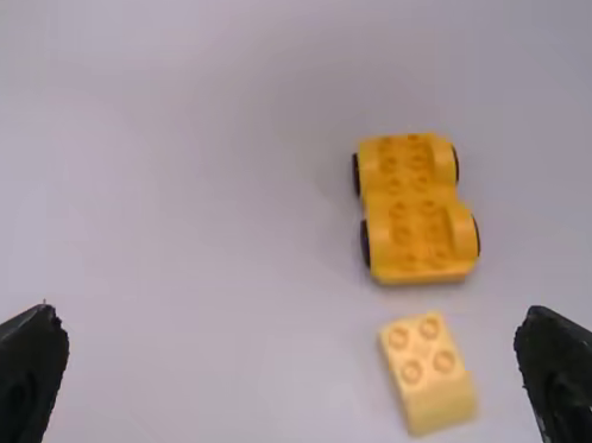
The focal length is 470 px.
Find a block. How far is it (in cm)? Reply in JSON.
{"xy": [427, 373], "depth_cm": 21.0}
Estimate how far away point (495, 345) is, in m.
0.233
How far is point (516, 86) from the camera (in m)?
0.330
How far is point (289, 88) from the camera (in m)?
0.360
